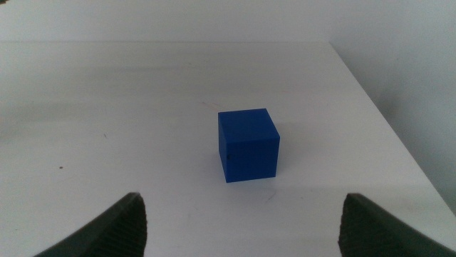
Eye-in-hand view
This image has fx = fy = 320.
**Question:** How much further along its pointing direction must the tool tip go to reach the level of the blue cube at (249, 138)? Roughly is fine.
**Answer:** Approx. 17 centimeters

**Question:** left or right of the gripper, the blue cube at (249, 138)?
**Answer:** Right

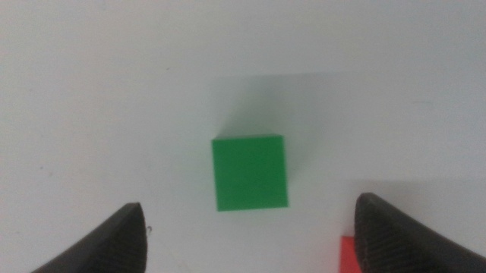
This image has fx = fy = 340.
**Question:** How much further along its pointing direction must the tool tip go to reach the level of the green cube at (248, 156)? Roughly is fine.
**Answer:** Approx. 11 centimeters

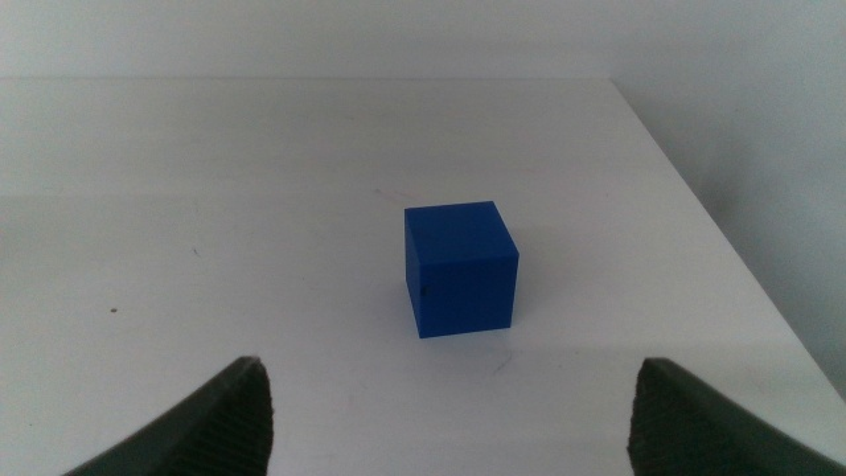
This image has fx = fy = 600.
**Question:** How much further along its pointing direction must the tool tip go to reach the level of the blue cube at (463, 255)? Roughly is fine.
**Answer:** Approx. 17 centimeters

